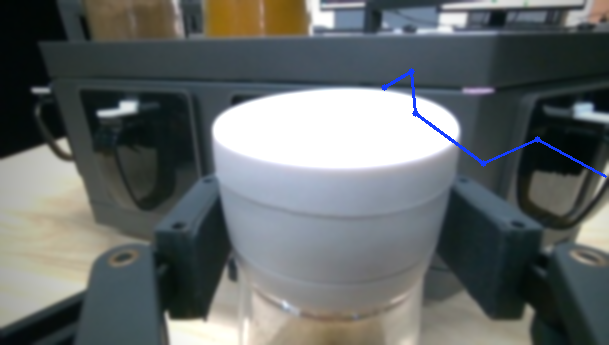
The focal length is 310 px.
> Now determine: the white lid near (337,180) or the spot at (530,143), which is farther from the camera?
the spot at (530,143)
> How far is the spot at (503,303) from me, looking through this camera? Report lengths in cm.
approximately 7.3 centimeters
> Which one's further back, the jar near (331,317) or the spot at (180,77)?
the spot at (180,77)
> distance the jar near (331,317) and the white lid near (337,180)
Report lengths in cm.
approximately 3.5 centimeters
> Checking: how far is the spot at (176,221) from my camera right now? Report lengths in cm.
approximately 7.4 centimeters
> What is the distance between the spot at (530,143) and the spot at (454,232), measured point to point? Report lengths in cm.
approximately 10.6 centimeters
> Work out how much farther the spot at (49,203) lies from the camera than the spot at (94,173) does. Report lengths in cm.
approximately 10.8 centimeters
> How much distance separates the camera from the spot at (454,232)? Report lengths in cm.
approximately 8.7 centimeters
